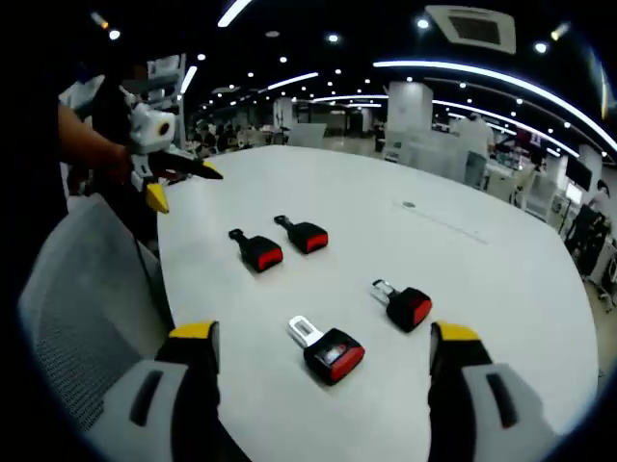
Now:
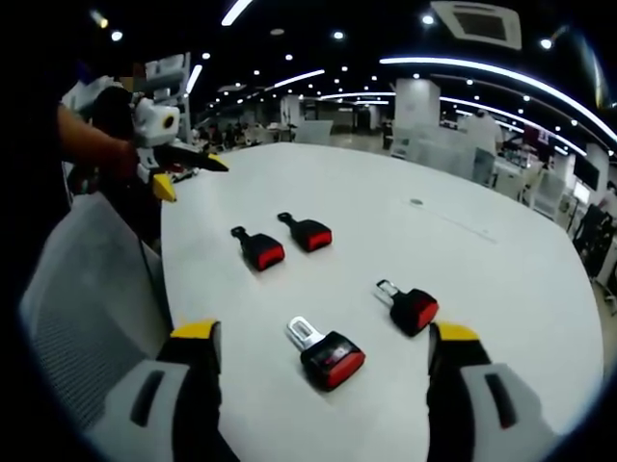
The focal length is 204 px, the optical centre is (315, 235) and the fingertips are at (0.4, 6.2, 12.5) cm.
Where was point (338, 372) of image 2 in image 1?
[340, 367]
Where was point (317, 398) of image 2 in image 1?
[320, 393]
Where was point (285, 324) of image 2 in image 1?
[286, 323]
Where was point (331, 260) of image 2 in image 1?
[328, 261]
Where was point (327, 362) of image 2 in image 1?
[329, 357]
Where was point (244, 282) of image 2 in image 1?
[243, 283]
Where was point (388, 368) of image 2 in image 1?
[386, 362]
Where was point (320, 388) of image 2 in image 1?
[323, 382]
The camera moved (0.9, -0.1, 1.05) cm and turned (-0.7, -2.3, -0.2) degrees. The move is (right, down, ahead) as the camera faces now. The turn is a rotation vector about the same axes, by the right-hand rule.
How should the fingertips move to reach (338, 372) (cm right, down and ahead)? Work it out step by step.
In image 1: (340, 367)
Lens distortion: large, but it mostly cancels out here
Corrected for the turn = (340, 367) rotated by (0.7, 2.3, 0.2) degrees = (348, 364)
Shift in x = 348 - 338 = 10 px
Pixels from centre = 348 - 315 = 33 px
Depth = (focal length * move right - pixels from centre * move ahead) / shift = (204 * 0.9 - 33 * 1.05) / 10 = (183.6 - 34.65) / 10 = 148.95 / 10 = 14.9 cm
Right of the camera: about 2.0 cm
Down from the camera: about 12.1 cm
From the fingertips = (right, down, depth) - fingertips = (2.0, 12.1, 14.9) - (0.4, 6.2, 12.5) = (1.6, 5.9, 2.4) cm
Between the fingers? no
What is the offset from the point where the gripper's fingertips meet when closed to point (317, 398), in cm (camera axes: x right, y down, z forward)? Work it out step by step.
In image 1: (320, 393)
Lens distortion: large, but it mostly cancels out here
Corrected for the turn = (320, 393) rotated by (0.7, 2.3, 0.2) degrees = (328, 389)
Shift in x = 328 - 317 = 11 px
Pixels from centre = 328 - 315 = 13 px
Depth = (focal length * move right - pixels from centre * move ahead) / shift = (204 * 0.9 - 13 * 1.05) / 11 = (183.6 - 13.65) / 11 = 169.95 / 11 = 15.4 cm
Right of the camera: about 0.2 cm
Down from the camera: about 16.3 cm
From the fingertips = (right, down, depth) - fingertips = (0.2, 16.3, 15.4) - (0.4, 6.2, 12.5) = (-0.2, 10.1, 2.9) cm
Between the fingers? no
